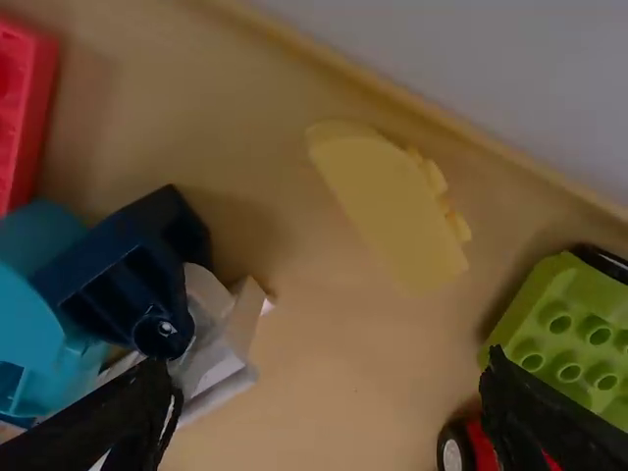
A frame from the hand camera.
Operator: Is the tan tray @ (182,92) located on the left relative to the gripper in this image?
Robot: yes
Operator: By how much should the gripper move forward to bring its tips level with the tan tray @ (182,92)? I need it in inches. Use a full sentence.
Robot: The forward offset of the tan tray @ (182,92) from the gripper's fingertips along the tool axis is 1.8in.
